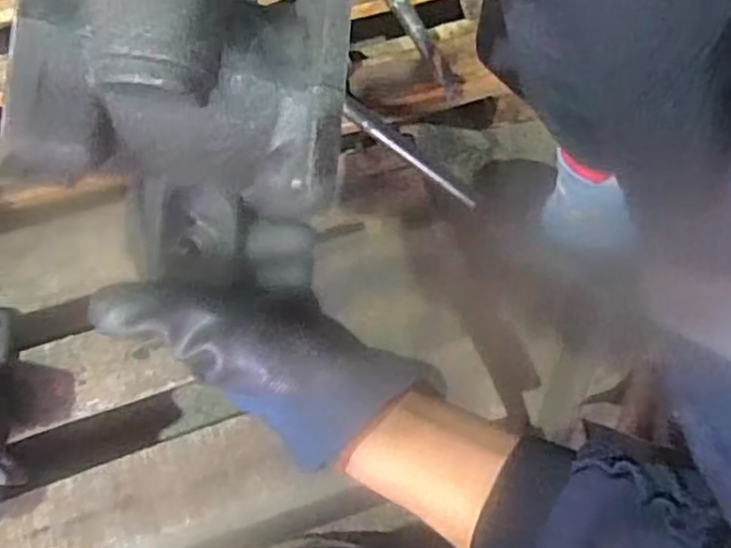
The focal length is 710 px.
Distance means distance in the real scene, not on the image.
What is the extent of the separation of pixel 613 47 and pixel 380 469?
13.59 inches

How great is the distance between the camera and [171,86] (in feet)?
0.924

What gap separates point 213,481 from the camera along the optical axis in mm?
592

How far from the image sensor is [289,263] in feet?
1.093

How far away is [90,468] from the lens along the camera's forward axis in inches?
23.03

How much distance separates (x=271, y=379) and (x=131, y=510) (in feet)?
1.170

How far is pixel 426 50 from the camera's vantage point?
0.675 meters

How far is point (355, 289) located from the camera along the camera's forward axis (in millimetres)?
632

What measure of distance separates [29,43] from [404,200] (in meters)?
0.428

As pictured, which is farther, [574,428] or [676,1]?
[574,428]

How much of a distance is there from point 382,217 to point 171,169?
35.3cm

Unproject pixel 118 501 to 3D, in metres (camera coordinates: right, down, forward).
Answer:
(-0.206, 0.189, 0.581)

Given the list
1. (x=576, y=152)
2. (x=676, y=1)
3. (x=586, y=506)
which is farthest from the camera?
(x=576, y=152)

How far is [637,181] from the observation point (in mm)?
546

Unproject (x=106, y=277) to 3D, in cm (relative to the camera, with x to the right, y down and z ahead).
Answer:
(-24.2, 0.3, 64.6)

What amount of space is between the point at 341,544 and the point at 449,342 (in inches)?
7.81

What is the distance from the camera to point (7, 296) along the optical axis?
62.0cm

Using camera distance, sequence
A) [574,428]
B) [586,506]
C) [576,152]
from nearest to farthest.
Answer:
1. [586,506]
2. [576,152]
3. [574,428]

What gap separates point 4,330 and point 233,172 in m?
0.396

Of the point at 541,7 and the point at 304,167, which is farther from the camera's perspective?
the point at 541,7

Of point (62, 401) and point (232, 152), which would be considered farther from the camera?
point (62, 401)

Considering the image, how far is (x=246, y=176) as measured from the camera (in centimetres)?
32.2

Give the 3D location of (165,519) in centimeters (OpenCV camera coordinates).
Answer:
(-16.8, 20.5, 58.8)
